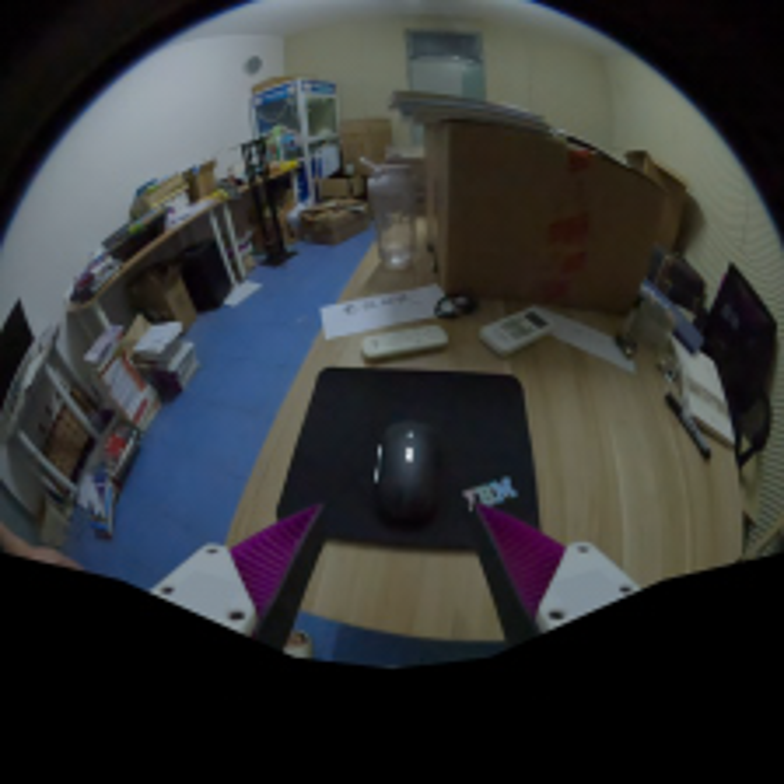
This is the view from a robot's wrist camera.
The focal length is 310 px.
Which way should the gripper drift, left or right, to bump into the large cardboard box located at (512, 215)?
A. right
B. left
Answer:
A
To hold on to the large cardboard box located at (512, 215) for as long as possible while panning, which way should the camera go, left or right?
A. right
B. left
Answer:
A
